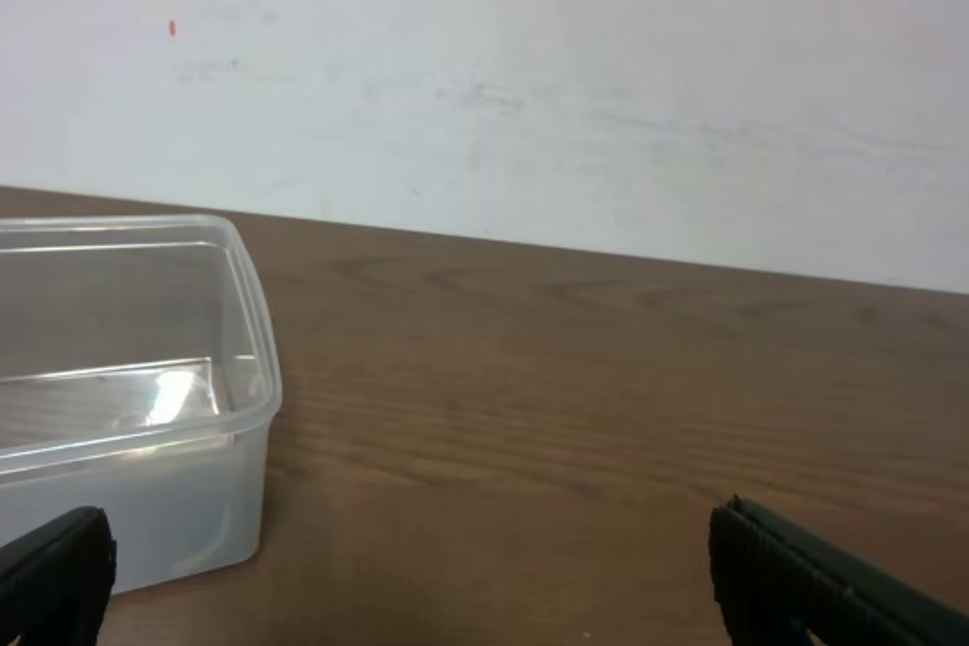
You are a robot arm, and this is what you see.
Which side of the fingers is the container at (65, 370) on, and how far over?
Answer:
Should be 0.223 m left.
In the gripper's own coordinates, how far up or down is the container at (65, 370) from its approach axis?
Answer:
You'd move 0.109 m down.
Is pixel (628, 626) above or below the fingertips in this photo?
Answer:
In the photo, pixel (628, 626) is below the fingertips.
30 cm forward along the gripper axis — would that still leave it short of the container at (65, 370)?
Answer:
No.
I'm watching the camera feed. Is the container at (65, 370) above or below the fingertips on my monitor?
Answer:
The container at (65, 370) appears above the fingertips in the photo.
